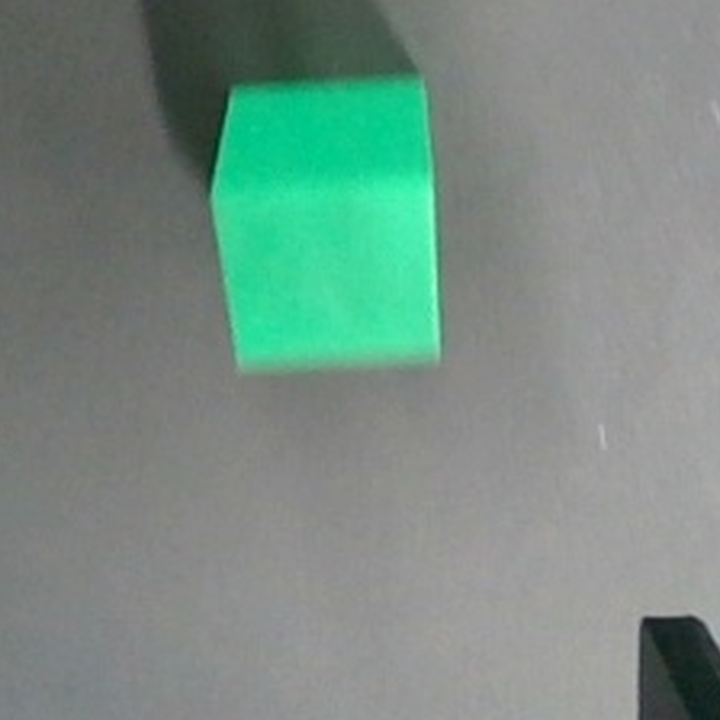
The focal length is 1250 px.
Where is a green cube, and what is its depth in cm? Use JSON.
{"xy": [323, 178], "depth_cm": 19.5}
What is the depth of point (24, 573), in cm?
29.1
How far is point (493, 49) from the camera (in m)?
0.218
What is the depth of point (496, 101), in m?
0.223
